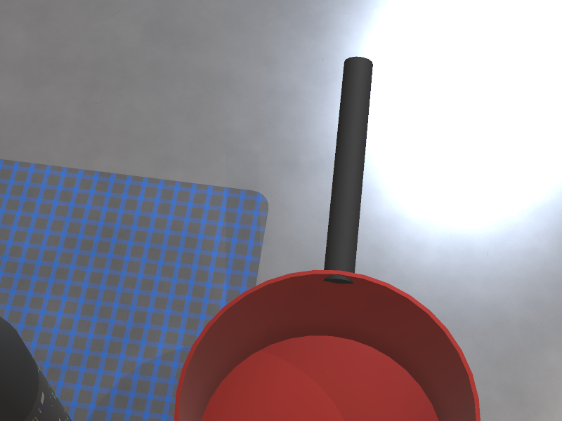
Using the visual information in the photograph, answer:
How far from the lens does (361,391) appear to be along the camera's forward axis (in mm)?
784

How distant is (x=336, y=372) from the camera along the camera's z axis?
2.595ft

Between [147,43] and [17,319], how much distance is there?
290 mm

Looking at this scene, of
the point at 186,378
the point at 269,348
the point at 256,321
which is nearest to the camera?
the point at 186,378

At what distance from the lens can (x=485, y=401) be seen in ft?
2.578

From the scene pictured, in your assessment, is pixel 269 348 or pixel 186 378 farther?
pixel 269 348

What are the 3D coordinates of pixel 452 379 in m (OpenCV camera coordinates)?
(0.120, 0.119, 0.713)

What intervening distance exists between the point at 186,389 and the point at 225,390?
0.100m

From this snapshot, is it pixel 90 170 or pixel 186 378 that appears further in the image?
pixel 90 170

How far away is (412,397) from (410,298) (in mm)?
117

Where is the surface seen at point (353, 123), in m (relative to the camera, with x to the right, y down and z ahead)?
(0.053, -0.064, 0.744)

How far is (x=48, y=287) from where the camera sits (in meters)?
0.829

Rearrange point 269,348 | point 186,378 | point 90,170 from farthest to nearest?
1. point 90,170
2. point 269,348
3. point 186,378

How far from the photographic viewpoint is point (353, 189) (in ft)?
2.394

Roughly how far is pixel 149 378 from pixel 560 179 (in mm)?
389

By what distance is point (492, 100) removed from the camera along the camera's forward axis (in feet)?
3.014

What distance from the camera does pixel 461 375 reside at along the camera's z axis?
68.8 centimetres

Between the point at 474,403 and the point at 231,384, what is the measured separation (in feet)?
0.671

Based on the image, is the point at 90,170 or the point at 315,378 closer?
the point at 315,378

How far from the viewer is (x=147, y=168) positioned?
88.4cm

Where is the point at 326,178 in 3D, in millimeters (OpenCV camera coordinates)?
(39, -28, 879)

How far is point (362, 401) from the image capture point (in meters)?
0.780

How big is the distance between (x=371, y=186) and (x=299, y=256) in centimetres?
9.2
